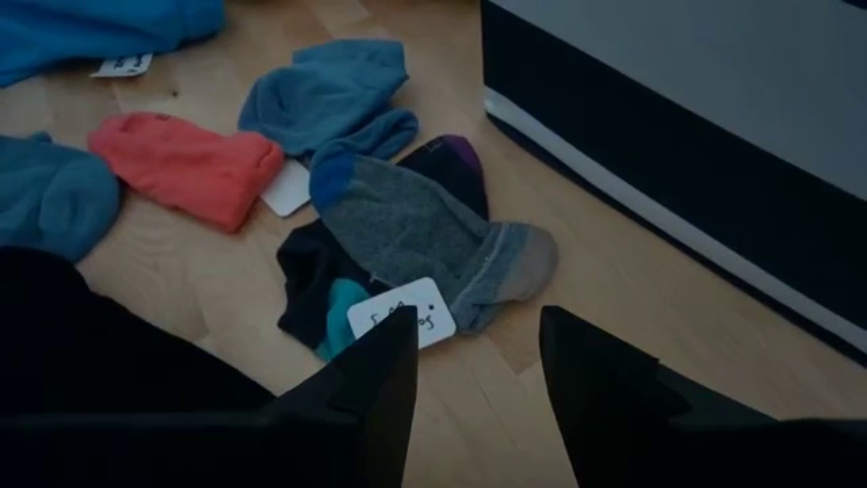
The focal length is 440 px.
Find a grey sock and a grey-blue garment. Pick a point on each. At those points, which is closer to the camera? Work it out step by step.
Grey sock: pixel (408, 231), depth ≈ 25.7 cm
Grey-blue garment: pixel (317, 107), depth ≈ 30.5 cm
Depths: 25.7 < 30.5
Answer: grey sock
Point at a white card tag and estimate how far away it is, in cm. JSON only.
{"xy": [122, 67], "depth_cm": 34.6}
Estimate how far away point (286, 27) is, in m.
0.382
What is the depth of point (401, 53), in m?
0.322
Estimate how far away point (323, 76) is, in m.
0.306
